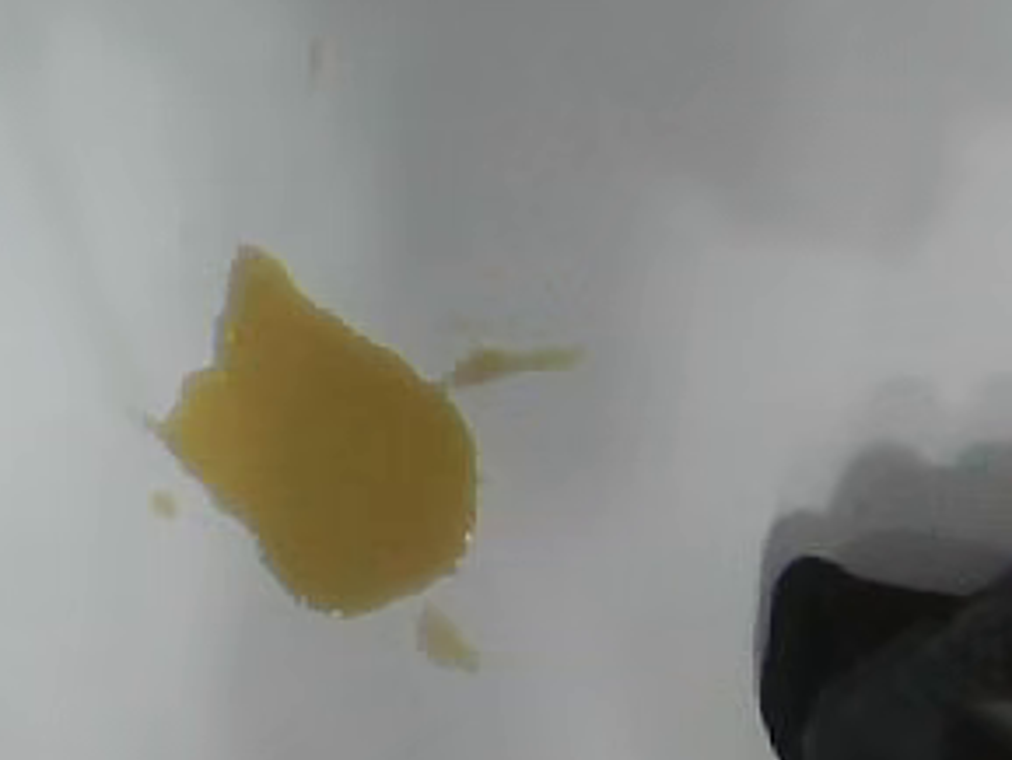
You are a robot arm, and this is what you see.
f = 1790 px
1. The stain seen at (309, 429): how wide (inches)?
roughly 2 inches
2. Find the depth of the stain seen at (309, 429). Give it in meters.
roughly 0.29 meters
